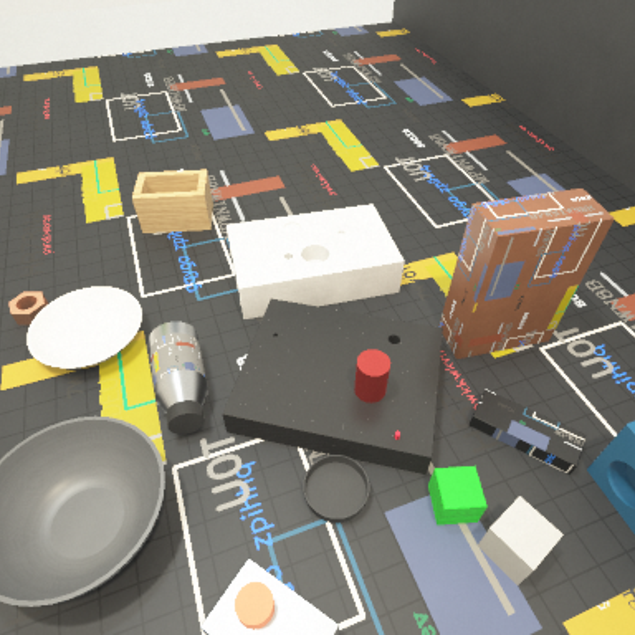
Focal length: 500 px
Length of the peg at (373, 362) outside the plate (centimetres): 3.8 cm
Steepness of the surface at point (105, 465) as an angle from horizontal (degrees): 41°
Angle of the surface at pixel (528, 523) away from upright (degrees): 90°
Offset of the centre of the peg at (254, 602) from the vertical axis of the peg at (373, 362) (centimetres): 18.6 cm
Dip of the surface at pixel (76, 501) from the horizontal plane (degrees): 1°
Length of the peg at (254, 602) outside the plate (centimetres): 1.2 cm
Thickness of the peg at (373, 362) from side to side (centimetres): 2.7 cm
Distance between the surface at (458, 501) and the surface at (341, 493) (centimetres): 9.0 cm
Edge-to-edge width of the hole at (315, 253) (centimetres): 3.0 cm
